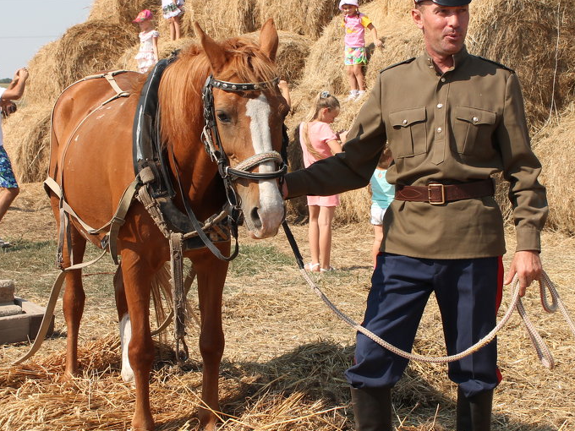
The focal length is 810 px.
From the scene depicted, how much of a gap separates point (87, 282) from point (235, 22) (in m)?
6.63

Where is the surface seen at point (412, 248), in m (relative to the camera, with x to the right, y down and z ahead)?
(0.43, 0.11, 2.79)

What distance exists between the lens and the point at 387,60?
28.9 ft

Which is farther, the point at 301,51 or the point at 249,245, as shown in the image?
the point at 301,51

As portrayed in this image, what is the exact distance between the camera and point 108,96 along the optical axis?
419 cm

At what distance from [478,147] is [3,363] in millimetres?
3032

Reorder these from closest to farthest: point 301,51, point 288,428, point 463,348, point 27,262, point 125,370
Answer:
1. point 463,348
2. point 288,428
3. point 125,370
4. point 27,262
5. point 301,51

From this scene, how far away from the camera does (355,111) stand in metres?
8.68

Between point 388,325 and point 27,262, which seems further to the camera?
point 27,262

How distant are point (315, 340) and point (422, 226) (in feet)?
7.10

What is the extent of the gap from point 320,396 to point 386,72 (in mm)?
1564

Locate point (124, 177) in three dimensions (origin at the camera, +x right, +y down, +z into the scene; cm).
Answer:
(-69, -16, 344)

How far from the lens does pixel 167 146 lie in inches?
127

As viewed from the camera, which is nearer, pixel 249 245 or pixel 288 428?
pixel 288 428

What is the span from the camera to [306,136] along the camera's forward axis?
6.96 m

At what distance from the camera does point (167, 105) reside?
3.18 m

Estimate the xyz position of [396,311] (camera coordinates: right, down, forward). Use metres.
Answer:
(0.38, 0.33, 2.84)

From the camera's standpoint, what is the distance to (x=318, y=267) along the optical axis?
23.1ft

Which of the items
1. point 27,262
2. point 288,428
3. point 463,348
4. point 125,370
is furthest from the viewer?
point 27,262

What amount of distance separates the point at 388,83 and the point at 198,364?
2.12 meters

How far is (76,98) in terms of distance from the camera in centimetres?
460

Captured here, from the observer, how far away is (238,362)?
14.8ft

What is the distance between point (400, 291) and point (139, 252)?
1175mm
